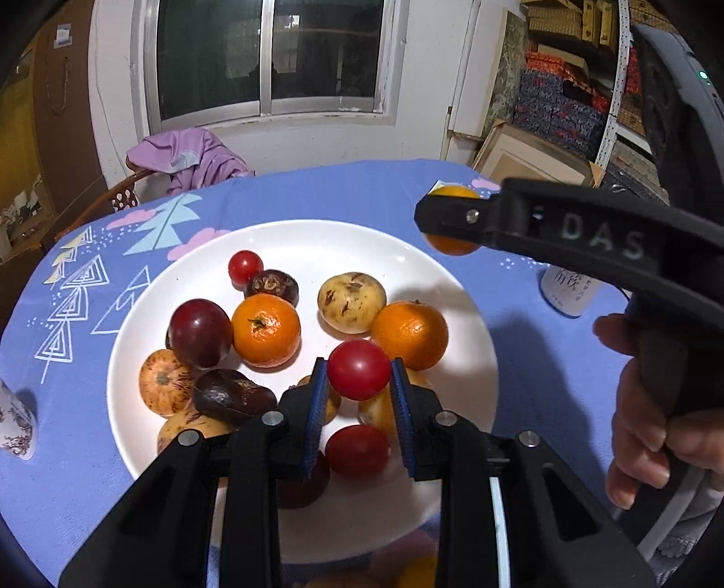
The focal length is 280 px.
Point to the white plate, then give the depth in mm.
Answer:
[312,244], 246 mm

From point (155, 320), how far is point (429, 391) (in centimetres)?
19.4

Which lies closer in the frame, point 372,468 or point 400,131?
point 372,468

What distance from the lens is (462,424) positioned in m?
0.073

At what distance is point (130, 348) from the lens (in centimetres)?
14.2

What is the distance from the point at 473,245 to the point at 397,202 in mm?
262

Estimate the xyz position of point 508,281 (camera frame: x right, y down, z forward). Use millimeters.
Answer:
(162, -19, 269)

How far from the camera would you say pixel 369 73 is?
99.7 cm

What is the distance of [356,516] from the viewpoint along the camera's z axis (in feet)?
0.333

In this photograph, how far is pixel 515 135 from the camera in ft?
3.285

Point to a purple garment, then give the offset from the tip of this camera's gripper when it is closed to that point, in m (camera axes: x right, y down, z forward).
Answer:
(190,158), offset (-0.533, -0.480, 0.559)

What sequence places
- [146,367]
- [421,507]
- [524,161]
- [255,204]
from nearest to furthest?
[421,507] → [146,367] → [255,204] → [524,161]

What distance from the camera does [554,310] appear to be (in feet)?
0.800

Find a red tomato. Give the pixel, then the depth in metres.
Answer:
[359,370], 0.108 metres

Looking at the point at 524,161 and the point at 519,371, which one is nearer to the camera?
the point at 519,371

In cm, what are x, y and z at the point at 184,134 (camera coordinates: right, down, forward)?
(-57.3, -54.2, 66.9)

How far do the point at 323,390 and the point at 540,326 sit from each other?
8.89 inches

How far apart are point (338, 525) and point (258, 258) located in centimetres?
19.6

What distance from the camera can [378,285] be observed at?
0.186 meters

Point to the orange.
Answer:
(453, 244)

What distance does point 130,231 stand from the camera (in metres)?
0.281
